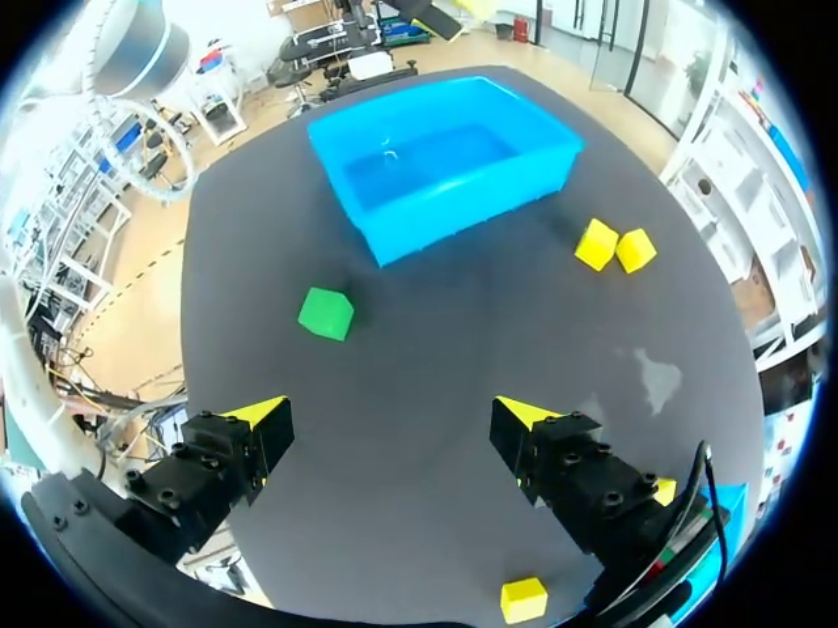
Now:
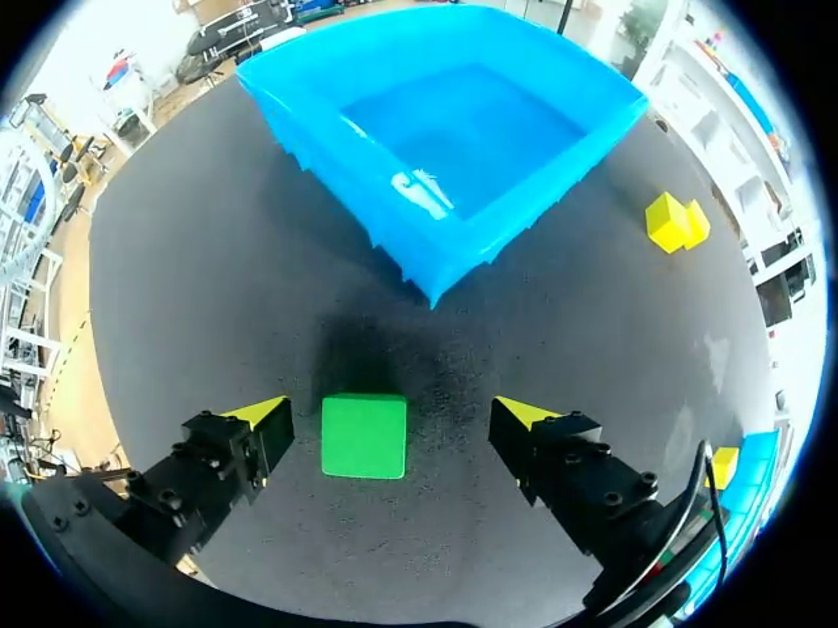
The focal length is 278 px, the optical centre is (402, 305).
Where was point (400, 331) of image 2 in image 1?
[364, 277]
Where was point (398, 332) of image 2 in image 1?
[364, 277]
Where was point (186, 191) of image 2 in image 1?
[275, 189]
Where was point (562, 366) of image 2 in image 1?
[451, 315]
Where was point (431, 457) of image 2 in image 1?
[359, 343]
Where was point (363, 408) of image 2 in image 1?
[328, 292]
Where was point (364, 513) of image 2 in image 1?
[315, 370]
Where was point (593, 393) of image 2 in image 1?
[473, 339]
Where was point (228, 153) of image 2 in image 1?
[304, 172]
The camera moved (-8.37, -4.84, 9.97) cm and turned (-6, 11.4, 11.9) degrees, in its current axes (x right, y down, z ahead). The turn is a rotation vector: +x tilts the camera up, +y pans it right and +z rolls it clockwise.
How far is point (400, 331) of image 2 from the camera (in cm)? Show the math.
In image 1: (364, 277)
Lens distortion: small
Corrected for the turn = (364, 277) rotated by (6, -11.4, -11.9) degrees = (296, 260)
Parallax in x = 296 - 400 = -104 px
Pixels from centre = 296 - 402 = -106 px
Depth = (focal length * move right - pixels from centre * move ahead) / parallax = (278 * (-8.37) - (-106) * 9.97) / (-104) = (-2326.86 - (-1056.82)) / (-104) = -1270.04 / (-104) = 12.2 cm
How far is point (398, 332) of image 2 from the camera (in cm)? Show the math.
In image 1: (364, 277)
Lens distortion: small
Corrected for the turn = (364, 277) rotated by (6, -11.4, -11.9) degrees = (296, 260)
Parallax in x = 296 - 398 = -102 px
Pixels from centre = 296 - 402 = -106 px
Depth = (focal length * move right - pixels from centre * move ahead) / parallax = (278 * (-8.37) - (-106) * 9.97) / (-102) = (-2326.86 - (-1056.82)) / (-102) = -1270.04 / (-102) = 12.5 cm
